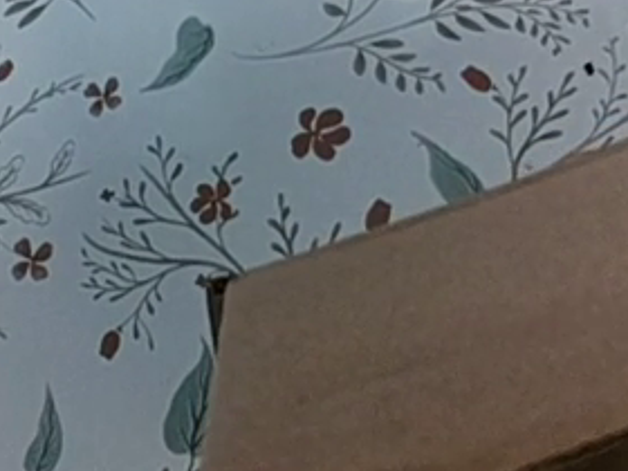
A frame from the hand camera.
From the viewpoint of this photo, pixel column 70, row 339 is 21.2 cm away.
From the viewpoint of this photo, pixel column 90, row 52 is 23.0 cm away.
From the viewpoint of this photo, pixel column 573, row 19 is 21.4 cm away.
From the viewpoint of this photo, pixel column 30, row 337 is 21.3 cm away.
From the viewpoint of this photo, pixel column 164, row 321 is 21.0 cm away.
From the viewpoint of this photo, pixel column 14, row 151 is 22.6 cm away.
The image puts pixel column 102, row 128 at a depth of 22.4 cm.
